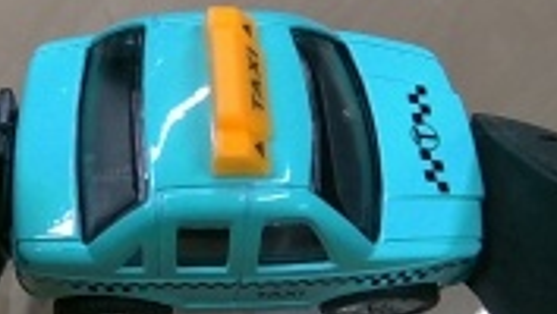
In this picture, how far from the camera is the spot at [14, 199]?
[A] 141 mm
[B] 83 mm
B
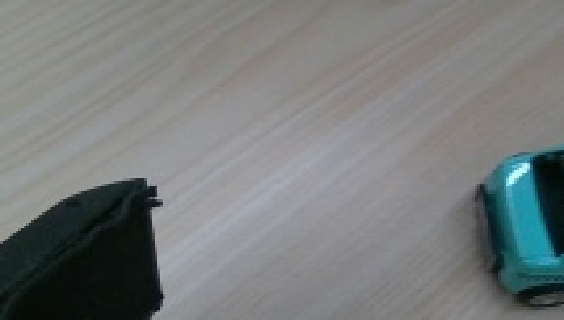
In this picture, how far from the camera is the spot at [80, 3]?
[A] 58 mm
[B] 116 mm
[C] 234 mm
C
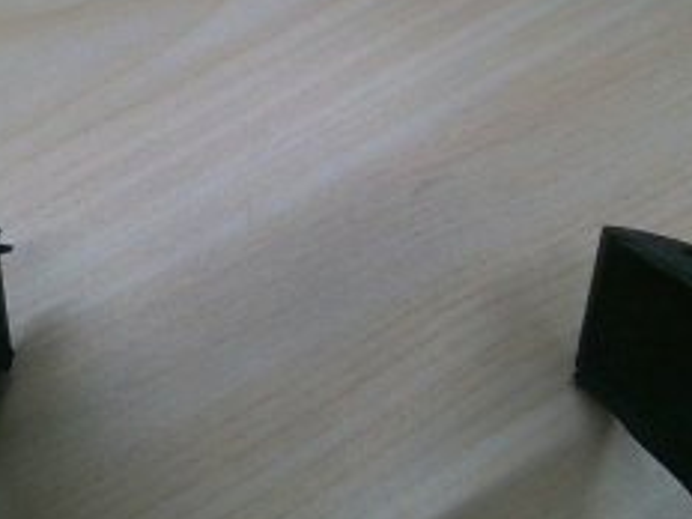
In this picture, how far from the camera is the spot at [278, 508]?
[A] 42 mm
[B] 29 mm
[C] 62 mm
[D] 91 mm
D
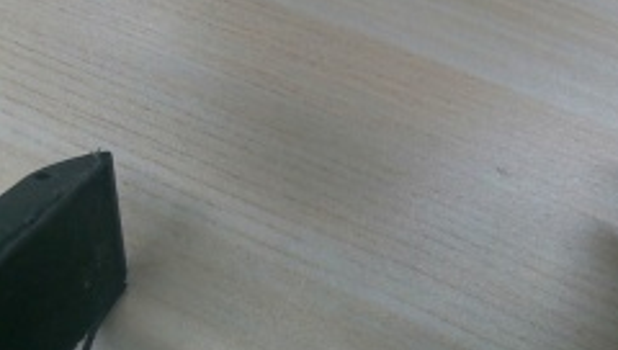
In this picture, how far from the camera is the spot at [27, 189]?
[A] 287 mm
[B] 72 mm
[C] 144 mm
B
